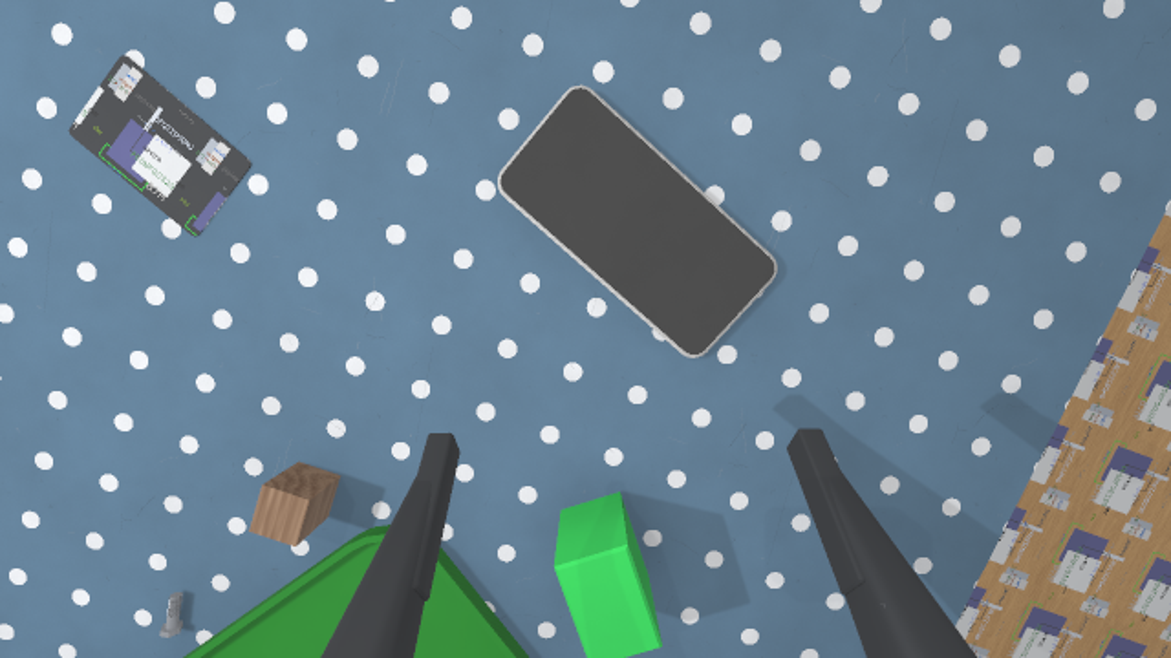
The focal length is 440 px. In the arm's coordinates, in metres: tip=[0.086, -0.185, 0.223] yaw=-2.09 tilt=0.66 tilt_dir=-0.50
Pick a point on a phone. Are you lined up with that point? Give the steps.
Phone: at (635, 222)
Spot straight below the gripper: (606, 358)
Gap right in the image ~ 0.015 m
Gap up in the image ~ 0.076 m
Image right, in the arm's axes = (cos(yaw), sin(yaw)) = (cos(-2.09), sin(-2.09)) = (-0.496, -0.868)
Image up, in the arm's axes = (-sin(yaw), cos(yaw)) = (0.868, -0.496)
Move = gap right * image right + gap up * image up = 0.015 * (-0.496, -0.868) + 0.076 * (0.868, -0.496) = (0.059, -0.051) m
Target = tip + move = (0.086, -0.185) + (0.059, -0.051) = (0.145, -0.236) m
Length of the move = sqrt(0.059**2 + (-0.051)**2) = 0.078 m
Lined up (within 0.02 m)? 0.078 >= 0.02, so no
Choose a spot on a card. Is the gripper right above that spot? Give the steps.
Card: at (160, 147)
Spot straight below the gripper: (606, 358)
Gap right in the image ~ -0.242 m
Gap up in the image ~ 0.120 m
Image right, in the arm's axes = (cos(yaw), sin(yaw)) = (cos(-2.09), sin(-2.09)) = (-0.496, -0.868)
Image up, in the arm's axes = (-sin(yaw), cos(yaw)) = (0.868, -0.496)
Move = gap right * image right + gap up * image up = -0.242 * (-0.496, -0.868) + 0.120 * (0.868, -0.496) = (0.224, 0.151) m
Target = tip + move = (0.086, -0.185) + (0.224, 0.151) = (0.310, -0.034) m
Length of the move = sqrt(0.224**2 + 0.151**2) = 0.270 m
Lined up (within 0.02 m)? 0.270 >= 0.02, so no
